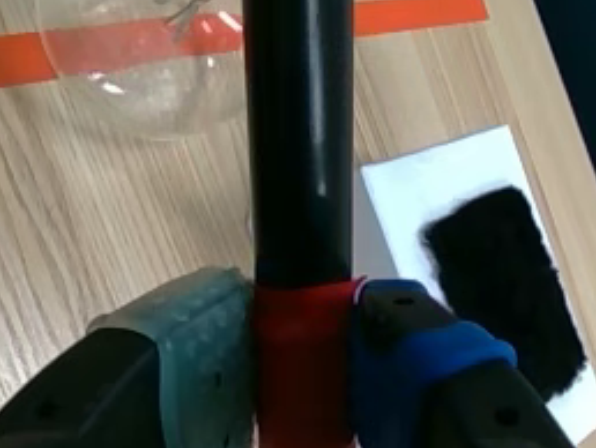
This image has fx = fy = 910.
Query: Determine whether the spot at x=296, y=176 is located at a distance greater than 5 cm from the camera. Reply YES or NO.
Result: YES
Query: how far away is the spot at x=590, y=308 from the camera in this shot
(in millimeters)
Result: 594
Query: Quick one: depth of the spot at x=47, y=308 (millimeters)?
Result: 349
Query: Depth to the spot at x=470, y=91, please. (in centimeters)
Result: 56.2
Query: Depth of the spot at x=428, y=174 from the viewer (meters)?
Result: 0.390
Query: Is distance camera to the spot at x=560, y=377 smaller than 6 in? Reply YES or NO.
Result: NO
